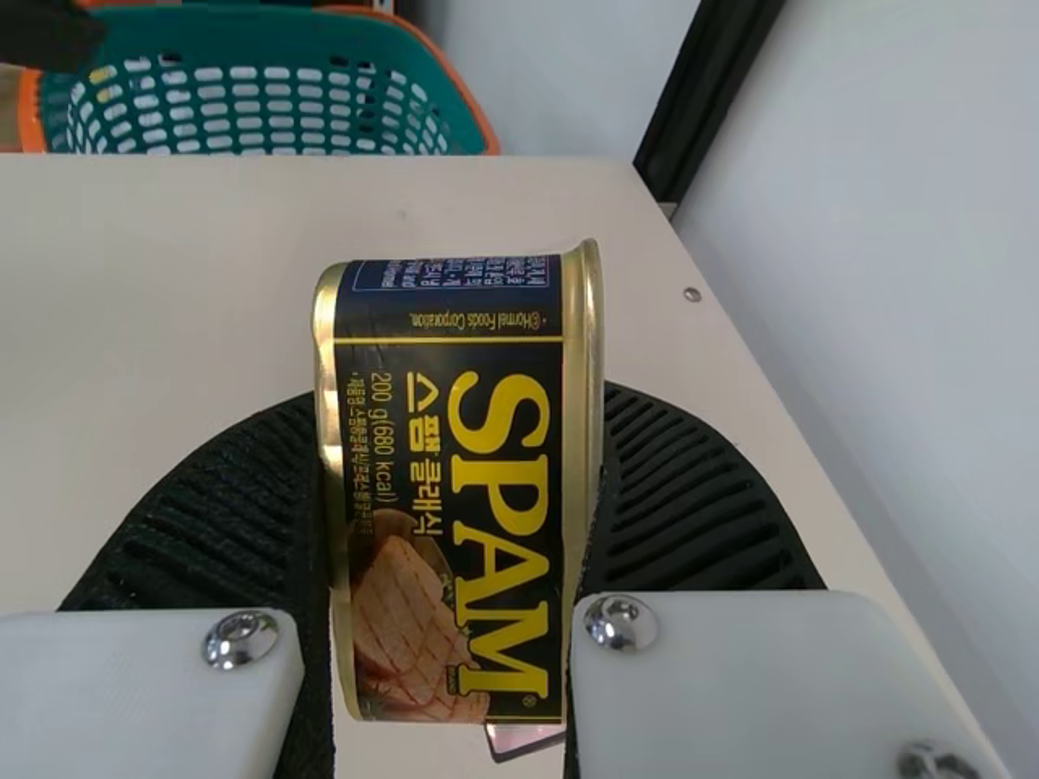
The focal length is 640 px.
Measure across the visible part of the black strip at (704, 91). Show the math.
Actual span ≈ 5.4 cm
Edge pixels: (671, 74), (730, 105)
Apparent span = √((730 - 671)² + (105 - 74)²) = 67 px
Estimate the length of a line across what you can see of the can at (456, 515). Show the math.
Actual span ≈ 7.6 cm
Edge pixels: (456, 258), (456, 721)
Apparent span = 721 - 258 = 463 px
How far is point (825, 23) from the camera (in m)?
0.428
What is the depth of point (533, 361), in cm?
9.4
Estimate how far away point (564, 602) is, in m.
0.101
